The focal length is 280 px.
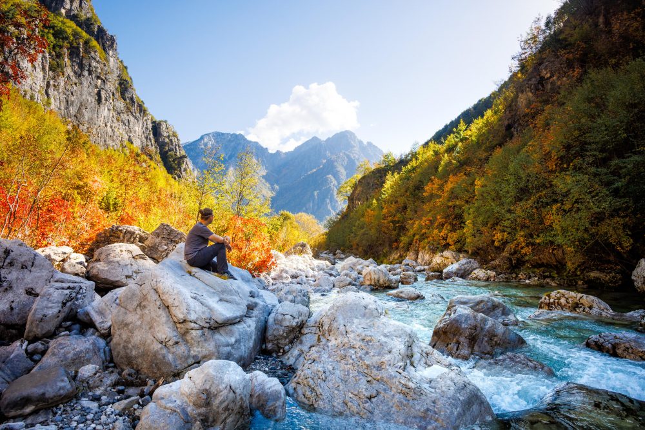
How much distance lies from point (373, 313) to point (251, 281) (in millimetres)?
4665

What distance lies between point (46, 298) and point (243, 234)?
1207 cm

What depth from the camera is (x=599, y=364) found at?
6.22 meters

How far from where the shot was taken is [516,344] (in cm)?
721

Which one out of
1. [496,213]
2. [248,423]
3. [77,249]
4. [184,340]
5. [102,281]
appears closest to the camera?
[248,423]

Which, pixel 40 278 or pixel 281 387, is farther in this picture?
pixel 40 278

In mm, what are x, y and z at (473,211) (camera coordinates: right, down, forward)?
(12415, -318, 22859)

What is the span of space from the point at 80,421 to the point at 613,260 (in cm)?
1985

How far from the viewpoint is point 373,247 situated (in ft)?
158

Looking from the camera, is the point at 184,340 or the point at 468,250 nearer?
the point at 184,340

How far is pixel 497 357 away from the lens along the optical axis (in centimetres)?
677

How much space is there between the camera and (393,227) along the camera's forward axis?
4347cm

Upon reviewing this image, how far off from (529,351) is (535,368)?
3.71 feet

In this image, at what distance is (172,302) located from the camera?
5.76 m

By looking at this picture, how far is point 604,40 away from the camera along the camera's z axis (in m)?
20.4

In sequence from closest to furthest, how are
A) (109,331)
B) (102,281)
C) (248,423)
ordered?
(248,423), (109,331), (102,281)

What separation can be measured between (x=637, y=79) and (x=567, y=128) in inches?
118

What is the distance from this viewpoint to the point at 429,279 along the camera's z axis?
20.3m

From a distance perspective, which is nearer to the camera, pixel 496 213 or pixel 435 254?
pixel 496 213

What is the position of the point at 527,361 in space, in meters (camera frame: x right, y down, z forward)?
(4.67, 3.35, 6.35)

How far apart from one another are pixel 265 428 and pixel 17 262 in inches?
273

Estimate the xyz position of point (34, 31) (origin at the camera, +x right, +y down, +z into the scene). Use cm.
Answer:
(-646, -413, 625)

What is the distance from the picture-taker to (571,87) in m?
20.4
